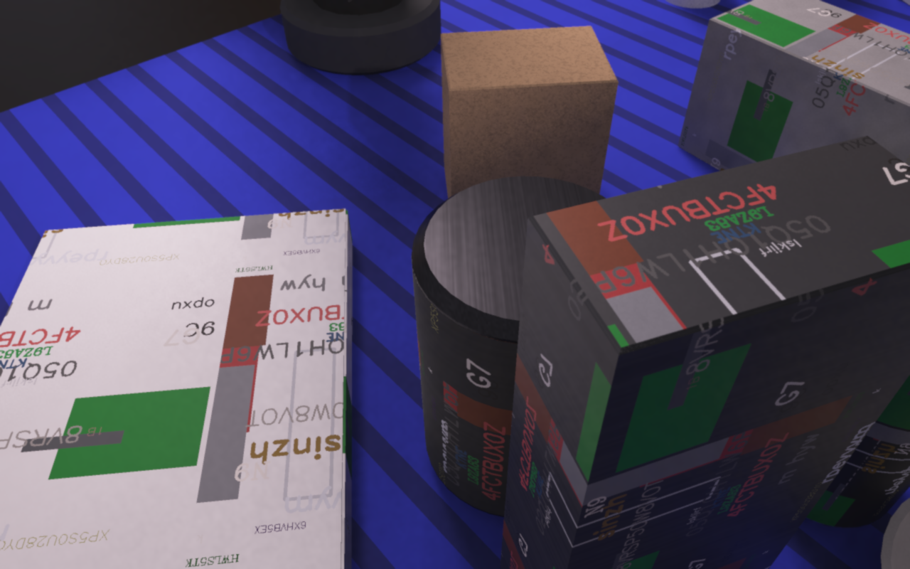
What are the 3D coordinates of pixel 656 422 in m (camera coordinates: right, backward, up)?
(0.039, -0.136, -0.027)

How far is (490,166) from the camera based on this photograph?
35.8 cm

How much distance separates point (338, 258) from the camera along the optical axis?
340 millimetres

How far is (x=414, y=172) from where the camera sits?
425 millimetres

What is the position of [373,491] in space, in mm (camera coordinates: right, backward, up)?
(-32, -278, -81)

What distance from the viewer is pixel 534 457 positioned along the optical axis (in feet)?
0.579

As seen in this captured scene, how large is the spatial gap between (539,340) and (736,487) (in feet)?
0.224

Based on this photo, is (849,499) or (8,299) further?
(8,299)

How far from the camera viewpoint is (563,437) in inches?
5.97

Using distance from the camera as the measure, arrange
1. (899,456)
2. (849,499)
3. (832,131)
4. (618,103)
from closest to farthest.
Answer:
(899,456) < (849,499) < (832,131) < (618,103)

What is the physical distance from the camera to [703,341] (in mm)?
121

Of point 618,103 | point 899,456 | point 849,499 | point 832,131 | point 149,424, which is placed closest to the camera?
point 899,456

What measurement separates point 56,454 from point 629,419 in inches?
9.06

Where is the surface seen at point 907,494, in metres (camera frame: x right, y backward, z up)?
(0.175, -0.274, -0.081)

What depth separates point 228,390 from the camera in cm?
28.6

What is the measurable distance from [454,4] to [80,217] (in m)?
0.344

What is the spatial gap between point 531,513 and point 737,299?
97mm

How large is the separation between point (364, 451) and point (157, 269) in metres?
0.137

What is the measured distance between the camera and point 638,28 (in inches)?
21.82

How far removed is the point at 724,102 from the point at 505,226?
0.238 meters

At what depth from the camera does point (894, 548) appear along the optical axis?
23.9 centimetres

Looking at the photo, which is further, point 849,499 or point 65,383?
point 65,383
